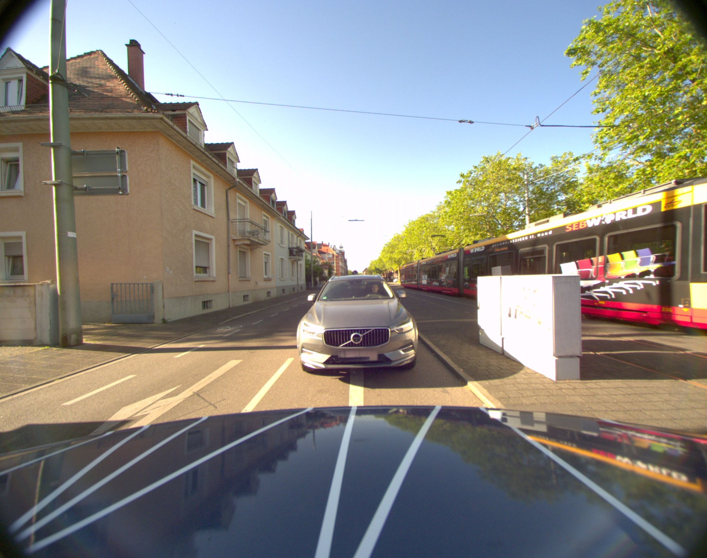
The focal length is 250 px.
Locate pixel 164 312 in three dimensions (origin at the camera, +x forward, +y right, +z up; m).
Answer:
(9.29, -7.13, -1.15)

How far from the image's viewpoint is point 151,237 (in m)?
9.21

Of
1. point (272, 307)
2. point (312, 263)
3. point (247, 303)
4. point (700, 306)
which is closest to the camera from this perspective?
point (700, 306)

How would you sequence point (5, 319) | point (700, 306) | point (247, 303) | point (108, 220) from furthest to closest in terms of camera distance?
point (247, 303), point (108, 220), point (5, 319), point (700, 306)

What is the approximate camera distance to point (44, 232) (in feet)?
30.2

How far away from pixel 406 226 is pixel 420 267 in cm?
3718

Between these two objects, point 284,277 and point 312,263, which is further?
point 312,263

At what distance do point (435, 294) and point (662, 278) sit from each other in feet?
50.7

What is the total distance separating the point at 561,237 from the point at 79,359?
13.7 metres

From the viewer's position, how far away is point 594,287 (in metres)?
7.05

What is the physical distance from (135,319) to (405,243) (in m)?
55.5

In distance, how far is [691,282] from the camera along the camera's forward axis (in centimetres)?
505

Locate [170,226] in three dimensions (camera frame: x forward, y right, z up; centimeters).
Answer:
(971, -724, 218)

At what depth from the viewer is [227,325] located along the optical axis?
9.84 meters

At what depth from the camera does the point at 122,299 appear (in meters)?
9.25

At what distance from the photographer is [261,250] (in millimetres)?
19033

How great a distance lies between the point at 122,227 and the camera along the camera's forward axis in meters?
9.18

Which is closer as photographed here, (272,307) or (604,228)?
(604,228)

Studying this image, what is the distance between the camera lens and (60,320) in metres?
5.78

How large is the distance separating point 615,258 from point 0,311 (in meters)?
15.1

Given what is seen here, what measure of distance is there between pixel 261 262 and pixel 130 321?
413 inches

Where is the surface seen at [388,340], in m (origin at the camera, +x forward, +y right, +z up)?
(3.43, 0.46, -0.81)
